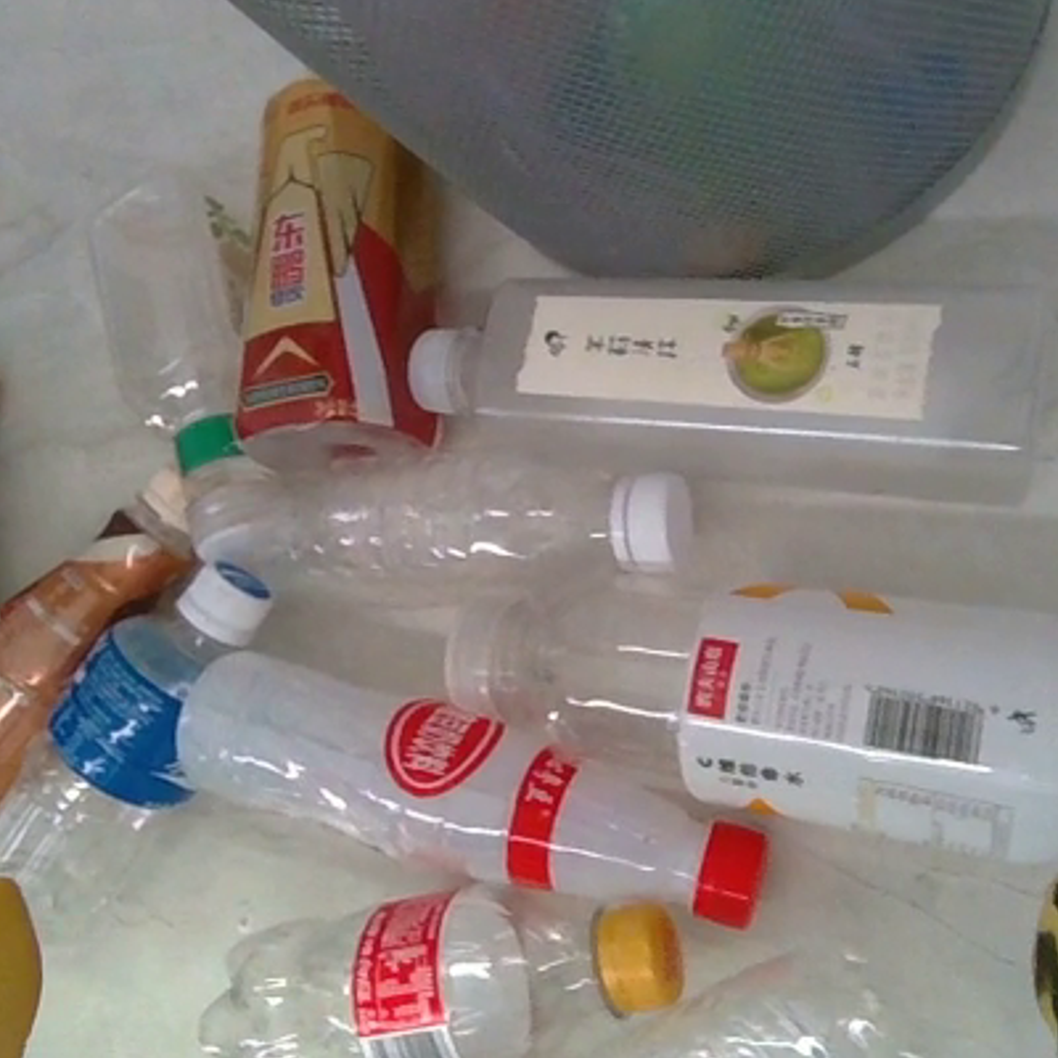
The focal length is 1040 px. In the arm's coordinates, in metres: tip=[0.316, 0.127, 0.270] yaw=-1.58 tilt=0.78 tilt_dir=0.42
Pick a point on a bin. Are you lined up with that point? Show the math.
Bin: at (741, 85)
Going straight down, the gripper lands at: (828, 831)
Offset right in the image: about 0.003 m
Offset up in the image: about 0.171 m
Image right, in the arm's axes = (cos(yaw), sin(yaw)) = (cos(-1.58), sin(-1.58)) = (-0.009, -1.000)
Image up, in the arm's axes = (-sin(yaw), cos(yaw)) = (1.000, -0.009)
Move = offset right * image right + offset up * image up = 0.003 * (-0.009, -1.000) + 0.171 * (1.000, -0.009) = (0.171, -0.005) m
Target = tip + move = (0.316, 0.127) + (0.171, -0.005) = (0.487, 0.122) m
Length of the move = sqrt(0.171^2 + (-0.005)^2) = 0.171 m
Lined up (within 0.02 m)? 0.171 >= 0.02, so no
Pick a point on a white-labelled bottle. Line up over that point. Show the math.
White-labelled bottle: at (874, 707)
Going straight down, the gripper lands at: (828, 831)
Offset right in the image: about 0.016 m
Offset up in the image: about 0.031 m
Image right, in the arm's axes = (cos(yaw), sin(yaw)) = (cos(-1.58), sin(-1.58)) = (-0.009, -1.000)
Image up, in the arm's axes = (-sin(yaw), cos(yaw)) = (1.000, -0.009)
Move = offset right * image right + offset up * image up = 0.016 * (-0.009, -1.000) + 0.031 * (1.000, -0.009) = (0.031, -0.016) m
Target = tip + move = (0.316, 0.127) + (0.031, -0.016) = (0.347, 0.111) m
Length of the move = sqrt(0.031^2 + (-0.016)^2) = 0.035 m
Already lined up (within 0.02 m)? 0.035 >= 0.02, so no
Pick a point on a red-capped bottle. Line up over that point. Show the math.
Red-capped bottle: at (480, 789)
Going straight down, the gripper lands at: (828, 831)
Offset right in the image: about -0.106 m
Offset up in the image: about 0.012 m
Image right, in the arm's axes = (cos(yaw), sin(yaw)) = (cos(-1.58), sin(-1.58)) = (-0.009, -1.000)
Image up, in the arm's axes = (-sin(yaw), cos(yaw)) = (1.000, -0.009)
Move = offset right * image right + offset up * image up = -0.106 * (-0.009, -1.000) + 0.012 * (1.000, -0.009) = (0.013, 0.106) m
Target = tip + move = (0.316, 0.127) + (0.013, 0.106) = (0.329, 0.233) m
Length of the move = sqrt(0.013^2 + 0.106^2) = 0.107 m
Already lined up (within 0.02 m)? 0.107 >= 0.02, so no
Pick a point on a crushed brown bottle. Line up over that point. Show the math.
Crushed brown bottle: at (27, 654)
Going straight down, the gripper lands at: (828, 831)
Offset right in the image: about -0.306 m
Offset up in the image: about 0.065 m
Image right, in the arm's axes = (cos(yaw), sin(yaw)) = (cos(-1.58), sin(-1.58)) = (-0.009, -1.000)
Image up, in the arm's axes = (-sin(yaw), cos(yaw)) = (1.000, -0.009)
Move = offset right * image right + offset up * image up = -0.306 * (-0.009, -1.000) + 0.065 * (1.000, -0.009) = (0.068, 0.305) m
Target = tip + move = (0.316, 0.127) + (0.068, 0.305) = (0.384, 0.432) m
Length of the move = sqrt(0.068^2 + 0.305^2) = 0.312 m
Already lined up (within 0.02 m)? 0.312 >= 0.02, so no
